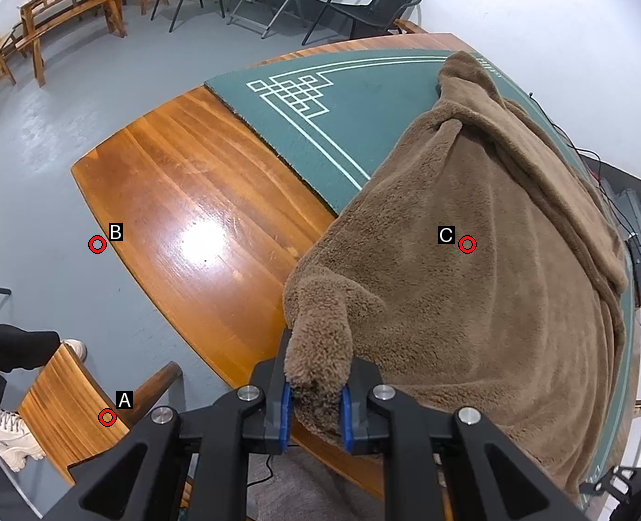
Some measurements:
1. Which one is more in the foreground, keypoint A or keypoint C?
keypoint C
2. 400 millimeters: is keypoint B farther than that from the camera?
yes
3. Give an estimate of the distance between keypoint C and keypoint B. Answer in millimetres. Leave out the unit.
1129
